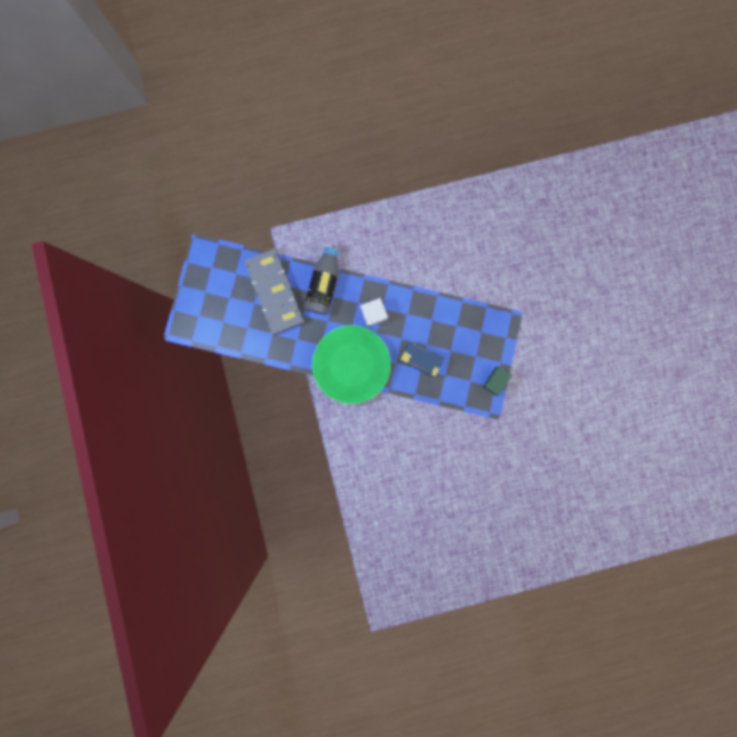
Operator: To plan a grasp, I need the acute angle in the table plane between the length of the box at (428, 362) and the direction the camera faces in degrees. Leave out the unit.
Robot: 64
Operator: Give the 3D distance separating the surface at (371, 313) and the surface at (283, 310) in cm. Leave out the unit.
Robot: 17
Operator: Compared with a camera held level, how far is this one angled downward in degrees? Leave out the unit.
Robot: 88
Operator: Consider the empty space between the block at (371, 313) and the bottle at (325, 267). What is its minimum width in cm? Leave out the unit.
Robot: 6
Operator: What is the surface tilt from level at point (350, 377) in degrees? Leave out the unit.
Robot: 2
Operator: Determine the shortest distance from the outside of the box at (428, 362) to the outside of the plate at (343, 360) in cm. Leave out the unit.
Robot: 2
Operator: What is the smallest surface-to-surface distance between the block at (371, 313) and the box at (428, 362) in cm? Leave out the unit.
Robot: 6
